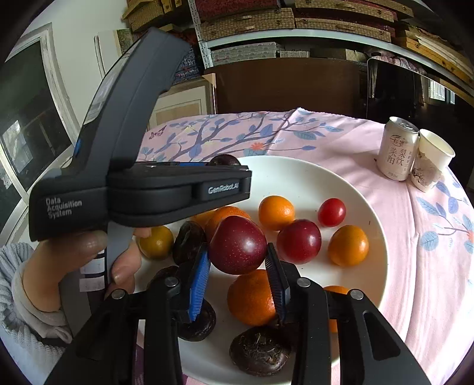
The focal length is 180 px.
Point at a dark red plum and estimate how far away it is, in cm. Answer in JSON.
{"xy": [237, 244], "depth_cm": 10.4}
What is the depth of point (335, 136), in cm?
31.2
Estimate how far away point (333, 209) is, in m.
0.163
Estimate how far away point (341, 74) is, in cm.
64.5
